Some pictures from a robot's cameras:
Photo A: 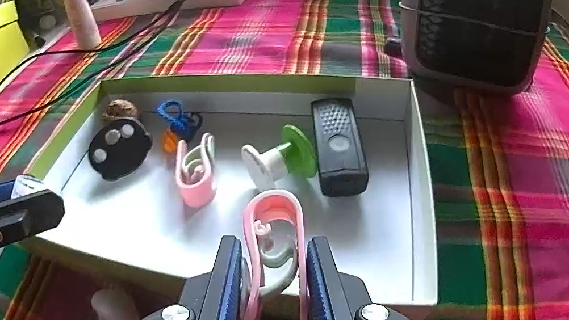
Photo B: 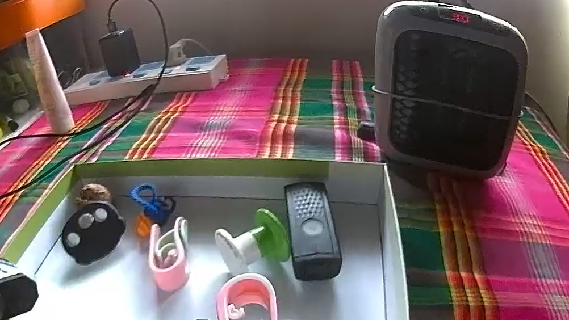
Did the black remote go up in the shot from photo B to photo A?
yes
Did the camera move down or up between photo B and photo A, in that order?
down
